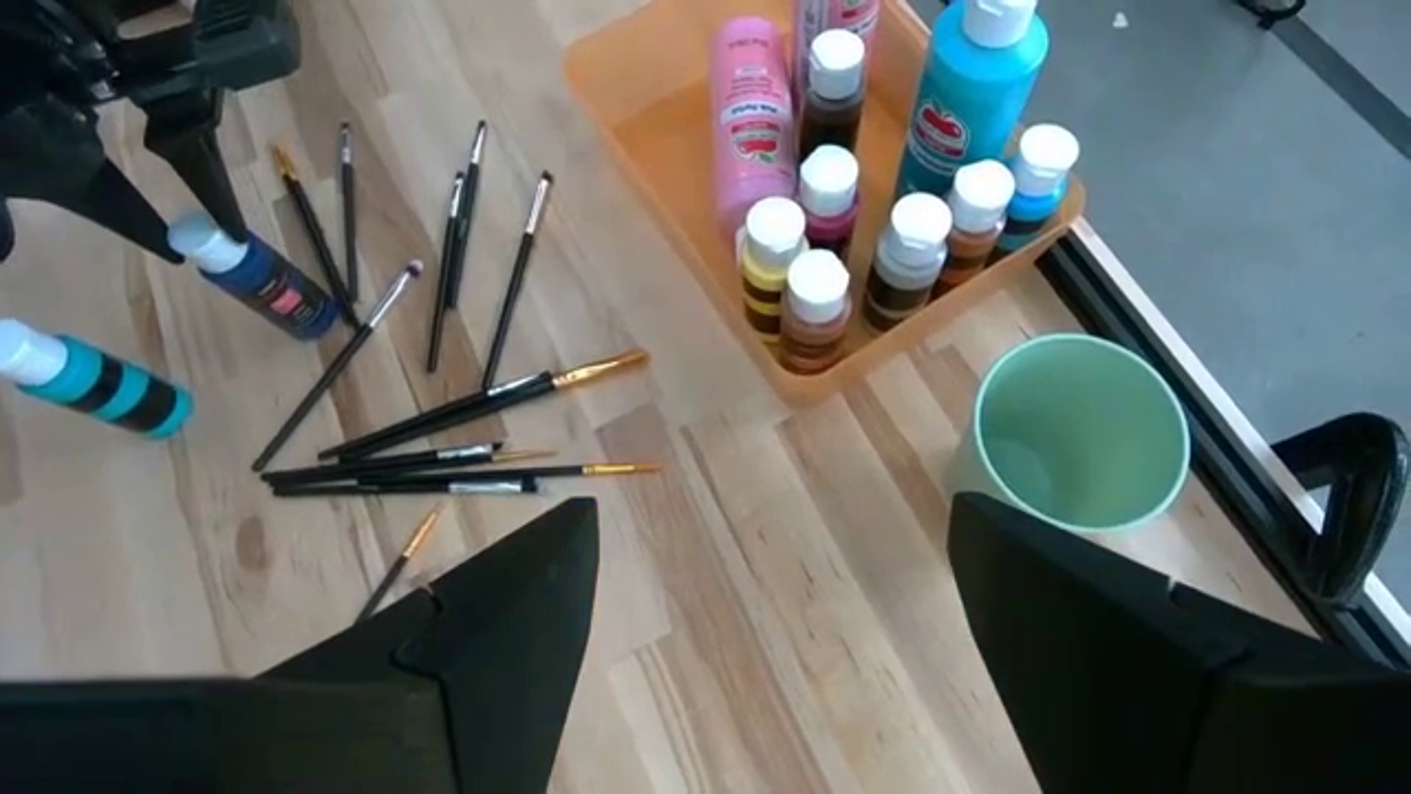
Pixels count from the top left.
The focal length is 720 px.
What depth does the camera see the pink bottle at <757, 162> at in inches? 15.7 inches
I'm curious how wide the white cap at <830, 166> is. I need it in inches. 1.0 inches
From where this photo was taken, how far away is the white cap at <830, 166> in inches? 13.1 inches
